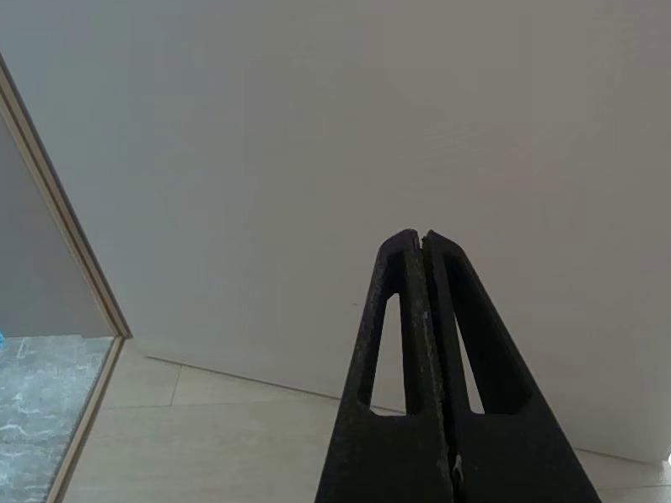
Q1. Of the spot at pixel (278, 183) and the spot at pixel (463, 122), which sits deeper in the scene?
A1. The spot at pixel (278, 183).

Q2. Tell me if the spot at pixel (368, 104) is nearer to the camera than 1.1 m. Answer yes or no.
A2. Yes.

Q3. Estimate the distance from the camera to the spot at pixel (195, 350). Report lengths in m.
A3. Roughly 1.021 m.

